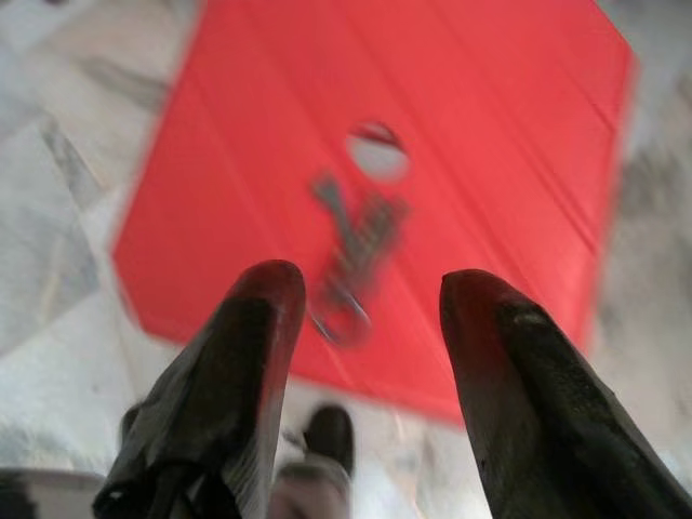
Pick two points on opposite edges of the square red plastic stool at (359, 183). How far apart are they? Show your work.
Real size ≈ 24.4 cm
Endpoints: (154, 148), (602, 226)
Apparent size = √((602 − 154)² + (226 − 148)²) = 455 px
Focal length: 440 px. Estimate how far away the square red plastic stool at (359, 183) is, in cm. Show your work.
Distance from the camera = focal length × real size ÷ apparent size = 440 × 24.4 ÷ 455 = 23.6 cm
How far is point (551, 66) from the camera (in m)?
0.234
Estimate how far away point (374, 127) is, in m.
0.235
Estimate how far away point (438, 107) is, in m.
0.235
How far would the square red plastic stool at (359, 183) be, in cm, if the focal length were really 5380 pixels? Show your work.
Distance from the camera = focal length × real size ÷ apparent size = 5380 × 24.4 ÷ 455 = 288.5 cm
